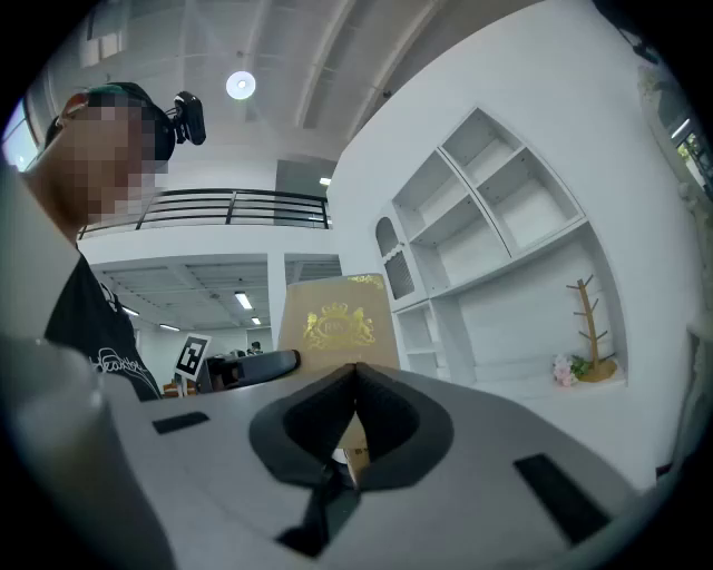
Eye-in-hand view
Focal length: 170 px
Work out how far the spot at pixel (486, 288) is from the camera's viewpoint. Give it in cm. Somewhere near 73.1cm.
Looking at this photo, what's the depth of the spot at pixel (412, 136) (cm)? Looks like 104.8cm.
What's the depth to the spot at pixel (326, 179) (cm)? About 349.4cm.
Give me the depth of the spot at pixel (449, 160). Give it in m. Approximately 0.606m.
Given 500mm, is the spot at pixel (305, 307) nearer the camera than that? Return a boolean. true
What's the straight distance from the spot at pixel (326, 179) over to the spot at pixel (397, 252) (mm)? 3490mm
